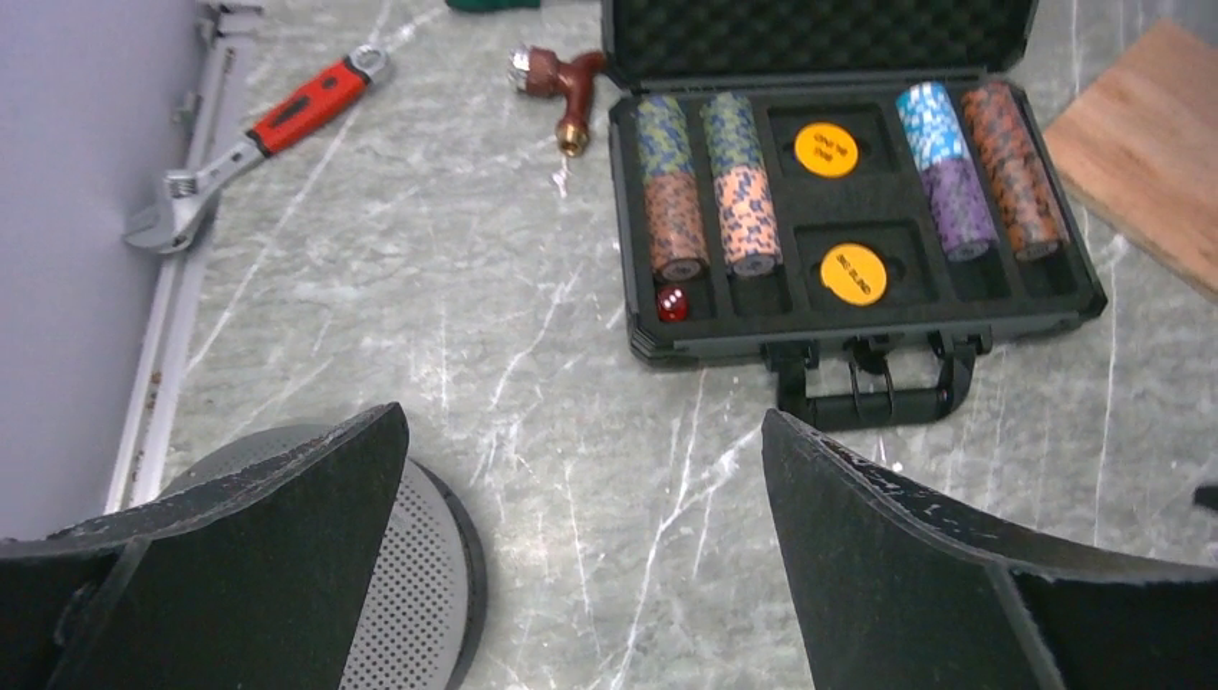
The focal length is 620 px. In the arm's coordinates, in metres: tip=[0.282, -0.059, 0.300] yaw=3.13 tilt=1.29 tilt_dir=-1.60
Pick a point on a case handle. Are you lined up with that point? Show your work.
Case handle: at (856, 410)
Where the gripper would land if it went straight down: (577, 542)
Gap right in the image ≈ 0.189 m
Gap up in the image ≈ 0.085 m
Image right, in the arm's axes = (cos(yaw), sin(yaw)) = (cos(3.13), sin(3.13)) = (-1.000, 0.012)
Image up, in the arm's axes = (-sin(yaw), cos(yaw)) = (-0.012, -1.000)
Move = gap right · image right + gap up · image up = 0.189 · (-1.000, 0.012) + 0.085 · (-0.012, -1.000) = (-0.190, -0.083) m
Goal = tip + move = (0.282, -0.059) + (-0.190, -0.083) = (0.092, -0.142) m
Length of the move = √((-0.190)² + (-0.083)²) = 0.207 m
Lined up (within 0.02 m)? 0.207 ≥ 0.02, so no
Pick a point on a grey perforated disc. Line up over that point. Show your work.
Grey perforated disc: at (404, 654)
Where the gripper would land if it went straight down: (577, 542)
Gap right in the image ≈ -0.090 m
Gap up in the image ≈ -0.066 m
Image right, in the arm's axes = (cos(yaw), sin(yaw)) = (cos(3.13), sin(3.13)) = (-1.000, 0.012)
Image up, in the arm's axes = (-sin(yaw), cos(yaw)) = (-0.012, -1.000)
Move = gap right · image right + gap up · image up = -0.090 · (-1.000, 0.012) + (-0.066) · (-0.012, -1.000) = (0.091, 0.065) m
Goal = tip + move = (0.282, -0.059) + (0.091, 0.065) = (0.373, 0.006) m
Length of the move = √(0.091² + 0.065²) = 0.112 m
Lined up to begin with (within 0.02 m)? 0.112 ≥ 0.02, so no
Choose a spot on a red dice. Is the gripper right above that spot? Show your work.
Red dice: at (670, 302)
Where the gripper would land if it went straight down: (577, 542)
Gap right in the image ≈ 0.059 m
Gap up in the image ≈ 0.153 m
Image right, in the arm's axes = (cos(yaw), sin(yaw)) = (cos(3.13), sin(3.13)) = (-1.000, 0.012)
Image up, in the arm's axes = (-sin(yaw), cos(yaw)) = (-0.012, -1.000)
Move = gap right · image right + gap up · image up = 0.059 · (-1.000, 0.012) + 0.153 · (-0.012, -1.000) = (-0.061, -0.152) m
Goal = tip + move = (0.282, -0.059) + (-0.061, -0.152) = (0.221, -0.211) m
Length of the move = √((-0.061)² + (-0.152)²) = 0.164 m
Lined up (within 0.02 m)? 0.164 ≥ 0.02, so no
